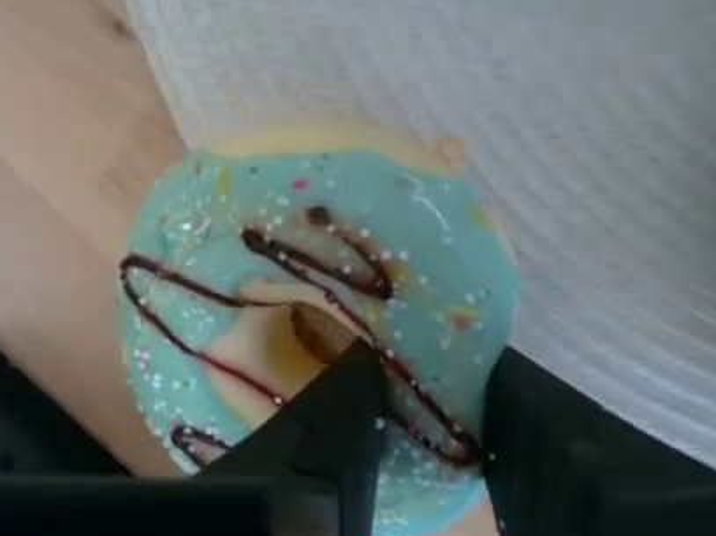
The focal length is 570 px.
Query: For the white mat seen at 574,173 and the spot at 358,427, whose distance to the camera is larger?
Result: The white mat seen at 574,173.
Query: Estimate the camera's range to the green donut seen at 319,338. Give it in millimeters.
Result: 101 mm.
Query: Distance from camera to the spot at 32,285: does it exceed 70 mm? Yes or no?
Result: Yes.
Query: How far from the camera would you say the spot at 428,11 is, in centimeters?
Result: 10.1 cm.
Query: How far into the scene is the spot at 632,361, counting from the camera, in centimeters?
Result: 10.4 cm.
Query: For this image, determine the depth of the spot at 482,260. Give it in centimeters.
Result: 9.0 cm.
